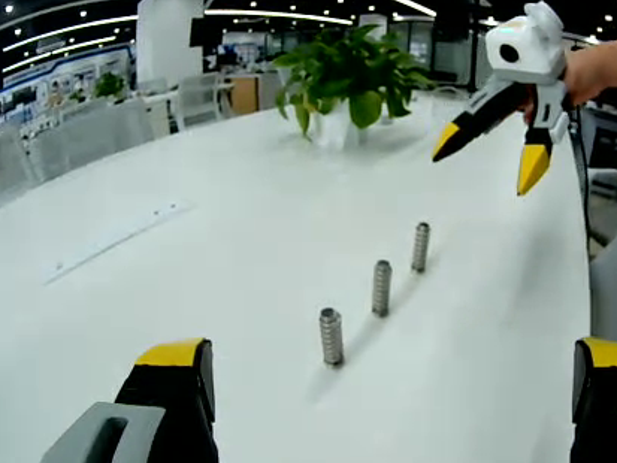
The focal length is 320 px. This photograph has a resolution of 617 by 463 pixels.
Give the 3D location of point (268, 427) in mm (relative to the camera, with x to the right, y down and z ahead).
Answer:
(-37, 140, 197)

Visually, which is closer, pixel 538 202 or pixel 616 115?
pixel 538 202

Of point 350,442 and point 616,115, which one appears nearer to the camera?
point 350,442

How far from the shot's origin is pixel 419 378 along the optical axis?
21.9 centimetres

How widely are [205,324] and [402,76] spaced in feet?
2.21

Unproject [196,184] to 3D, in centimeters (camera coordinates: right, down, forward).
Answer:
(-22.4, -8.7, 59.4)

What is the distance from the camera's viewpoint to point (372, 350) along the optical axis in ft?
0.82

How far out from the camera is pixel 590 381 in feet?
0.18

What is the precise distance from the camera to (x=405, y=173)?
58.6cm

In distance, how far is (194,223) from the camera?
1.513 feet

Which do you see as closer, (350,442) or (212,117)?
(350,442)

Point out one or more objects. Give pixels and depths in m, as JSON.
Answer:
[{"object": "coil spring", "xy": [383, 290], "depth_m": 0.266}]

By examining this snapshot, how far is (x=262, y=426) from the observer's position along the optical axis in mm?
198

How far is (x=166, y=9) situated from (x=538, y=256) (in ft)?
21.45

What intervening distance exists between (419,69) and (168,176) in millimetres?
622

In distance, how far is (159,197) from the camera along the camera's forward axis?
0.56m

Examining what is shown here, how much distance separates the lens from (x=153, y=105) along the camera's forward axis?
2555 mm

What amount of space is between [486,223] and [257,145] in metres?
0.60
